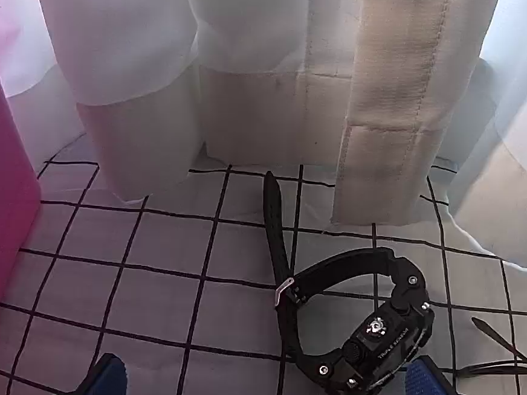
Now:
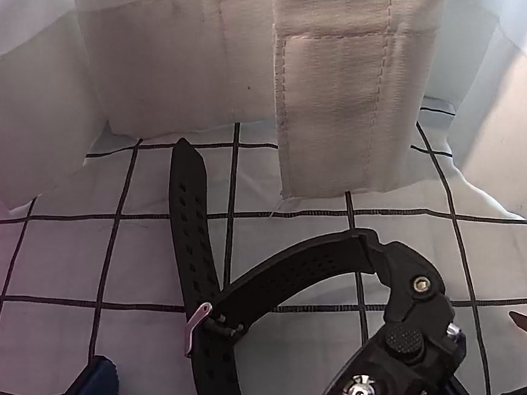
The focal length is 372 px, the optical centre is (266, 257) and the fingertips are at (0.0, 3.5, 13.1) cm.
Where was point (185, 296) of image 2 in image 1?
[274, 274]
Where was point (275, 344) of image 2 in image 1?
[320, 314]
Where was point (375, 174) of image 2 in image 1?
[393, 214]
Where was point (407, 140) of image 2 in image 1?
[417, 194]
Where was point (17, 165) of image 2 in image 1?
[140, 171]
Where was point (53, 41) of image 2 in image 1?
[181, 84]
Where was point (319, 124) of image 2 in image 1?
[363, 180]
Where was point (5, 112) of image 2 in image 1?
[143, 131]
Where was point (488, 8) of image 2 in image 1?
[492, 98]
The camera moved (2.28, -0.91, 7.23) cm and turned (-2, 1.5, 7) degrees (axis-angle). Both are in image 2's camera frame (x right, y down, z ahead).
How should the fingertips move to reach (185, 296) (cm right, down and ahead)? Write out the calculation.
Same point in image 1: (274, 274)
Lens distortion: small
Corrected for the turn = (274, 274) rotated by (2, -1.5, -7) degrees = (265, 261)
Parallax in x = 265 - 185 = 80 px
Pixels from centre = 265 - 266 = -1 px
Depth = (focal length · move right - pixels from centre · move ahead) / parallax = (372 · 2.28 - (-1) · 7.23) / 80 = (848.16 - (-7.23)) / 80 = 855.39 / 80 = 10.7 cm
Right of the camera = (x - centre x) · depth / focal length = (185 - 266) · 10.7 / 372 = -2.3 cm
Down from the camera = (y - centre y) · depth / focal length = (296 - 257) · 10.7 / 372 = 1.1 cm
Offset = (right, down, depth) - fingertips = (-2.3, 1.1, 10.7) - (0.0, 3.5, 13.1) = (-2.3, -2.4, -2.4) cm
Would the fingertips close on that exact spot? no
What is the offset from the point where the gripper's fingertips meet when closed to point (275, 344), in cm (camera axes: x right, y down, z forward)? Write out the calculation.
Same point in image 1: (320, 314)
Lens distortion: small
Corrected for the turn = (320, 314) rotated by (2, -1.5, -7) degrees = (316, 294)
Parallax in y = 294 - 344 = -50 px
Pixels from centre = 294 - 257 = 37 px
Depth = (focal length · move down - pixels from centre · move ahead) / parallax = (372 · (-0.91) - 37 · 7.23) / (-50) = (-338.52 - 267.51) / (-50) = -606.03 / (-50) = 12.1 cm
Right of the camera = (x - centre x) · depth / focal length = (275 - 266) · 12.1 / 372 = 0.3 cm
Down from the camera = (y - centre y) · depth / focal length = (344 - 257) · 12.1 / 372 = 2.8 cm
Offset = (right, down, depth) - fingertips = (0.3, 2.8, 12.1) - (0.0, 3.5, 13.1) = (0.3, -0.7, -1.0) cm
Would the fingertips close on that exact spot? yes
